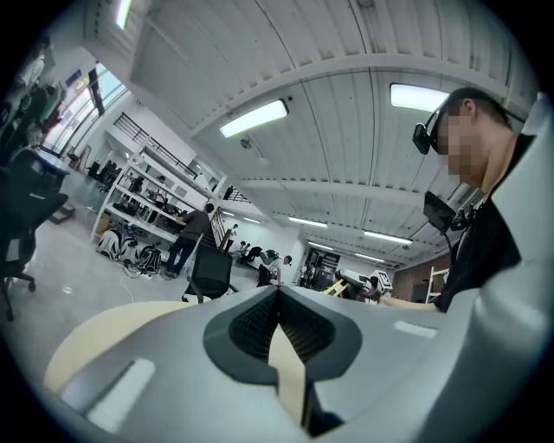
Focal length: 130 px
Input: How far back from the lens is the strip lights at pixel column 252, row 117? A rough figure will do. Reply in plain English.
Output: The estimated depth of the strip lights at pixel column 252, row 117 from the camera is 1.3 metres.
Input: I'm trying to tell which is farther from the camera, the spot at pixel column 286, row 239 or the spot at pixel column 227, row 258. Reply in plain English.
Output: Of the pair the spot at pixel column 286, row 239 and the spot at pixel column 227, row 258, the one farther out is the spot at pixel column 286, row 239.
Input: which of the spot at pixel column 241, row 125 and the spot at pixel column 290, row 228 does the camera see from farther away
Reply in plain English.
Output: In this photo, of the spot at pixel column 241, row 125 and the spot at pixel column 290, row 228, the more distant one is the spot at pixel column 290, row 228.
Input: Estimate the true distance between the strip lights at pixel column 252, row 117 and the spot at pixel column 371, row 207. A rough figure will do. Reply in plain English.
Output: In the real scene, the strip lights at pixel column 252, row 117 and the spot at pixel column 371, row 207 are separated by 2.8 metres, point to point.
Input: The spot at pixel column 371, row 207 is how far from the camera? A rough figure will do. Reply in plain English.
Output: In camera coordinates, the spot at pixel column 371, row 207 has a depth of 2.4 metres.
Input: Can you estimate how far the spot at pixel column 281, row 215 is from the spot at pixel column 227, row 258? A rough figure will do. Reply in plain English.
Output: Taking depth into account, the spot at pixel column 227, row 258 and the spot at pixel column 281, row 215 are 3.6 metres apart.
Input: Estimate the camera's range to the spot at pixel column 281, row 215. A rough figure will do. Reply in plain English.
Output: Measured from the camera, the spot at pixel column 281, row 215 is 4.9 metres away.
